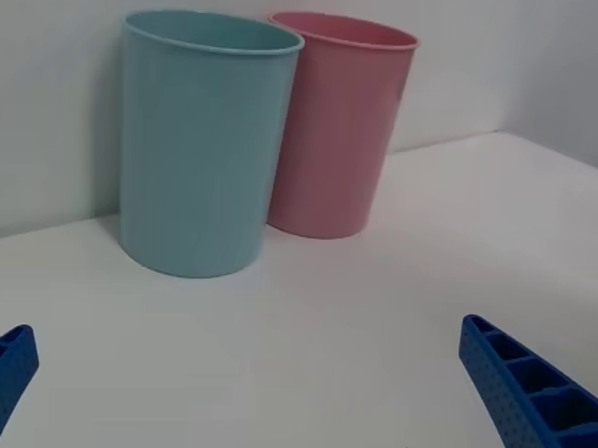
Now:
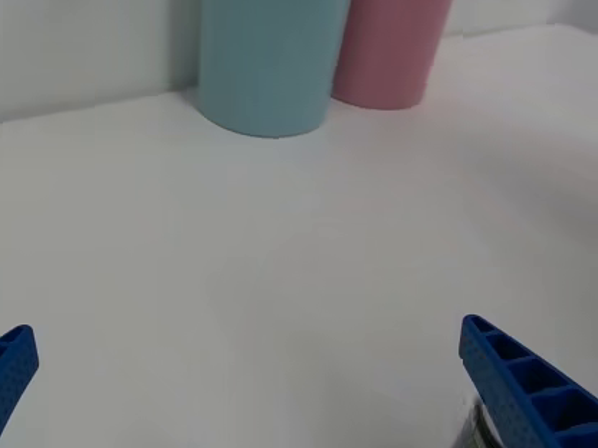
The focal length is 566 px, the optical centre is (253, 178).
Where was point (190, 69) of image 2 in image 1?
[115, 194]
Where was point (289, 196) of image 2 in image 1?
[212, 358]
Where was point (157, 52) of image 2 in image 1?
[77, 178]
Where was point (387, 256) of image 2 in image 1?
[319, 442]
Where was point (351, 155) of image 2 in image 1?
[286, 299]
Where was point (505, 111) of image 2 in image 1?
[453, 237]
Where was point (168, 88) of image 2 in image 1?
[91, 215]
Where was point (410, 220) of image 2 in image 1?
[348, 388]
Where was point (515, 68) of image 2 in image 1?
[462, 184]
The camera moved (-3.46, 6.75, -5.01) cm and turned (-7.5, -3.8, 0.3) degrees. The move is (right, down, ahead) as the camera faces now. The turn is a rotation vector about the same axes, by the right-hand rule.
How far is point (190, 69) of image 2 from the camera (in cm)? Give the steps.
Match in image 1: (115, 194)
Lens distortion: small
Without the rotation = (115, 194) rotated by (7.5, 3.8, -0.3) degrees = (154, 121)
Shift in y = 121 - 69 = 52 px
Pixels from centre = 121 - 178 = -57 px
Depth = (focal length * move down - pixels from centre * move ahead) / shift = (566 * 6.75 - (-57) * (-5.01)) / 52 = (3820.5 - 285.57) / 52 = 3534.93 / 52 = 68.0 cm
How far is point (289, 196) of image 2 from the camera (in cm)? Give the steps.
Match in image 1: (212, 358)
Lens distortion: small
Without the rotation = (212, 358) rotated by (7.5, 3.8, -0.3) degrees = (251, 279)
Shift in y = 279 - 196 = 83 px
Pixels from centre = 279 - 178 = 101 px
Depth = (focal length * move down - pixels from centre * move ahead) / shift = (566 * 6.75 - 101 * (-5.01)) / 83 = (3820.5 - (-506.01)) / 83 = 4326.51 / 83 = 52.1 cm
